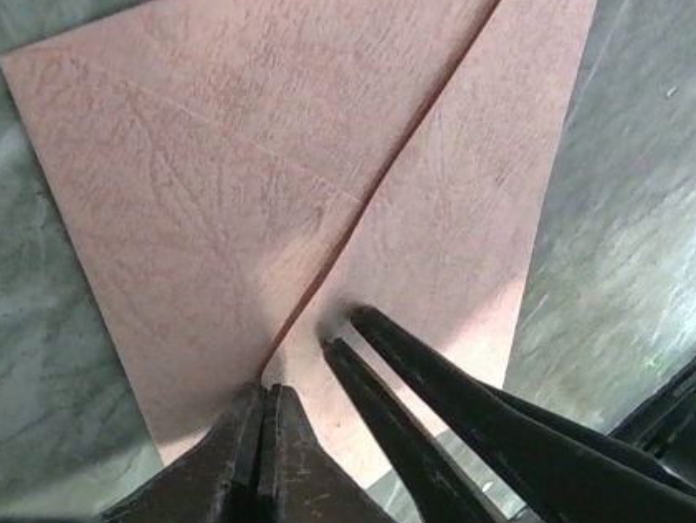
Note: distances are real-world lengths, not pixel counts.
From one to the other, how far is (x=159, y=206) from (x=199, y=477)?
40mm

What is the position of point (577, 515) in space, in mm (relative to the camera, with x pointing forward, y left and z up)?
(112, -36, -40)

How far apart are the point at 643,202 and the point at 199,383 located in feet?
0.558

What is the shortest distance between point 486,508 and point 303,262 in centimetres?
5.4

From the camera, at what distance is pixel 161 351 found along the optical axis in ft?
0.398

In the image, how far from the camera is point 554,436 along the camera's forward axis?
121 millimetres

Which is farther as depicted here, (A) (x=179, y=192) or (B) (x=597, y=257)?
(B) (x=597, y=257)

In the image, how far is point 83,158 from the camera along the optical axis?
9.2 cm

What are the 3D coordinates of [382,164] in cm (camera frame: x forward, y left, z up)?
(13.4, -0.6, 1.8)

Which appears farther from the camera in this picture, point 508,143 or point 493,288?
point 493,288

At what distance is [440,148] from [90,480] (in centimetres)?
9.2

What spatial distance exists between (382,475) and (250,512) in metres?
0.148

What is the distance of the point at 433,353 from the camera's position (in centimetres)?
13.9

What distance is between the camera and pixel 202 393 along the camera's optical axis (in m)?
0.135

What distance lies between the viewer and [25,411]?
10.9cm

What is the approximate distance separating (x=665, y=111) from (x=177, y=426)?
0.533 feet

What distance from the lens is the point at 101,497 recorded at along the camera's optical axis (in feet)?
0.439

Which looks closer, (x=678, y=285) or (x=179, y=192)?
(x=179, y=192)

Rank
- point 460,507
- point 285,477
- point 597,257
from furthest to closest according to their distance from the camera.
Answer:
point 597,257 → point 460,507 → point 285,477

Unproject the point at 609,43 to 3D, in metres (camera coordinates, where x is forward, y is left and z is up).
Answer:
(0.169, -0.059, 0.049)

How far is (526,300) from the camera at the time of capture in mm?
223

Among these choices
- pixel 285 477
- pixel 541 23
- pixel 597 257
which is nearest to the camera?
pixel 285 477

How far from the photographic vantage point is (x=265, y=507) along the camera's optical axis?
82 mm
